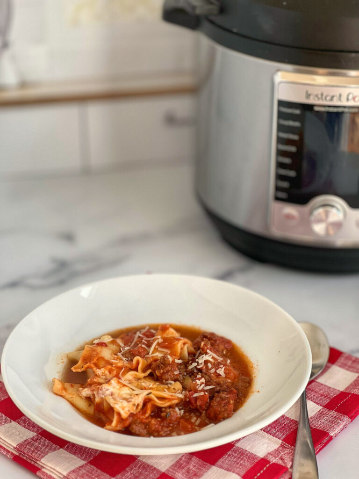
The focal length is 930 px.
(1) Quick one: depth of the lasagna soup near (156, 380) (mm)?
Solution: Around 692mm
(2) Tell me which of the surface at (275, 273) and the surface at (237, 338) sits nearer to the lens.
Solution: The surface at (237, 338)
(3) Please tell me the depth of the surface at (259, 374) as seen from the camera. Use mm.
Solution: Around 702mm
